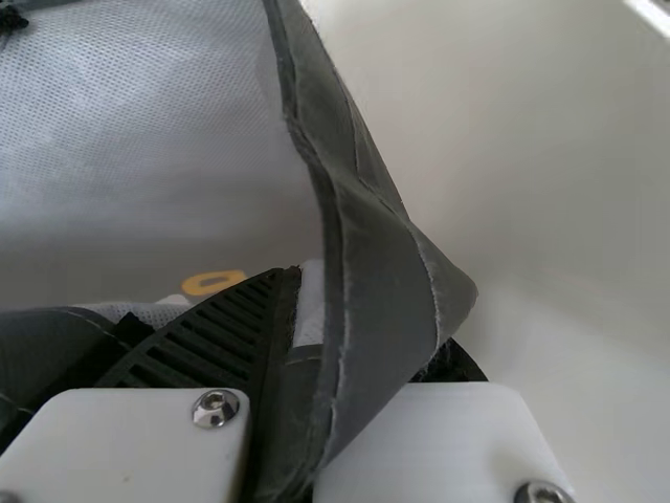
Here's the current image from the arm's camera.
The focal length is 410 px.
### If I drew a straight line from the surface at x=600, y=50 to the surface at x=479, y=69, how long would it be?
7.0 centimetres

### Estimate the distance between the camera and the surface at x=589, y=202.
25.8 centimetres

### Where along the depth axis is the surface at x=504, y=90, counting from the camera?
27.2 centimetres

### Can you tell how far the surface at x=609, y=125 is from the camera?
25.1 centimetres

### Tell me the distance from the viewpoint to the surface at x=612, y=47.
24.7 centimetres

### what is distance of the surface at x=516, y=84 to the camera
26.9 centimetres

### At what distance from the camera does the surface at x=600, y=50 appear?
25.0 centimetres

